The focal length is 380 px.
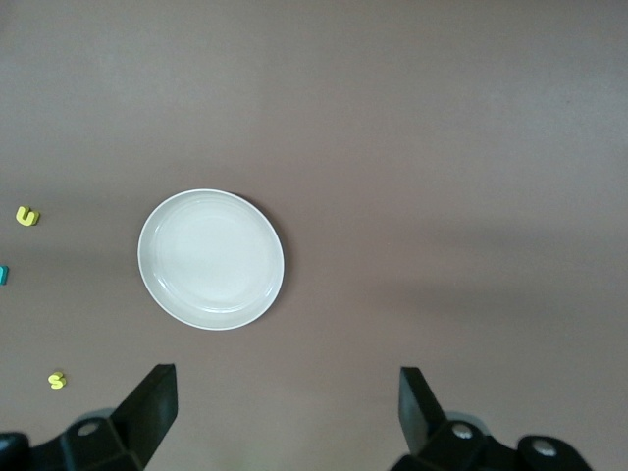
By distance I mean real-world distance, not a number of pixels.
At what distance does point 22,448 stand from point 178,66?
1.531 ft

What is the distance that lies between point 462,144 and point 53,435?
0.783 meters

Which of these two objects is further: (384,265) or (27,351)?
(27,351)

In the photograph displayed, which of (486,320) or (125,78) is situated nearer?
(125,78)

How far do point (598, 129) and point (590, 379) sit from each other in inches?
14.04

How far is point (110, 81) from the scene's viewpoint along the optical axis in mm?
479

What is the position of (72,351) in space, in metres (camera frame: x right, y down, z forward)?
(-0.381, 0.179, 0.586)

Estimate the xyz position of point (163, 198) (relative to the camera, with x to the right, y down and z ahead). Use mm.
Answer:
(-208, -52, 515)

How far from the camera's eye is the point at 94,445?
0.326ft

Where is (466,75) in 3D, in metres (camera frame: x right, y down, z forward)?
(0.181, -0.196, 0.455)

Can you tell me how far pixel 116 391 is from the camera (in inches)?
23.63

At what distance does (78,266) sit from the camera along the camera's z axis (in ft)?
1.796

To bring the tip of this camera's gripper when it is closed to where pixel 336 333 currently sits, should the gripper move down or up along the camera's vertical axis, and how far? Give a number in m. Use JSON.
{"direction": "down", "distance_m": 0.080}

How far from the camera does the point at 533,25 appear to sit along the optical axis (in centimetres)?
43.8

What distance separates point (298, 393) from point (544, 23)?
0.589m

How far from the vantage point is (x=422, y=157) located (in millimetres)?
483

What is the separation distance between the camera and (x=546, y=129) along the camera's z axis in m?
0.467

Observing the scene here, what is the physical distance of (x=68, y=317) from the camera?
0.570m

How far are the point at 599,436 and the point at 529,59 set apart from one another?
55.9 centimetres

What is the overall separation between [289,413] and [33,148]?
528 mm

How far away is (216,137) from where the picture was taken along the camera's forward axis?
19.29 inches

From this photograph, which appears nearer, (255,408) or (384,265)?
(384,265)

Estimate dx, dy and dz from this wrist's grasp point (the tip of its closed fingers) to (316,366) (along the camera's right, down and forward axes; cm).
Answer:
(1.1, 13.4, 40.5)

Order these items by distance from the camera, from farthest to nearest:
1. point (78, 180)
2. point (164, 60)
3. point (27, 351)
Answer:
1. point (27, 351)
2. point (78, 180)
3. point (164, 60)

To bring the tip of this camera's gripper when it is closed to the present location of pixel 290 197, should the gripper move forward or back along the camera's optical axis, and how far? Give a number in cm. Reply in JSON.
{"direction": "forward", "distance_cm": 34.2}

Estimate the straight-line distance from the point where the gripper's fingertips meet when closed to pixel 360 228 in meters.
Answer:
0.362

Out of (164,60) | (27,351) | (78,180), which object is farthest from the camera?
(27,351)
